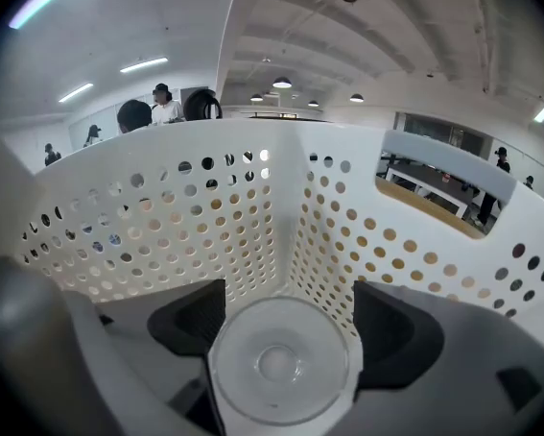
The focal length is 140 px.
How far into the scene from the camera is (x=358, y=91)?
4031 millimetres

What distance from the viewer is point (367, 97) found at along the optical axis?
152.90 inches

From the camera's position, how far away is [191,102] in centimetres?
49.2

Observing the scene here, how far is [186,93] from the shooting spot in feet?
10.745

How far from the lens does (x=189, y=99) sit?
1.536 feet

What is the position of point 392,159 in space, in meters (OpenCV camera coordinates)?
(1.272, -0.614, 1.174)

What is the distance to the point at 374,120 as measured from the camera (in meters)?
4.206

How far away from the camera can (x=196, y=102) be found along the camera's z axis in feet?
1.698

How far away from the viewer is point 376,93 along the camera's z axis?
3527 mm

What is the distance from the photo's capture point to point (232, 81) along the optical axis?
4423 mm
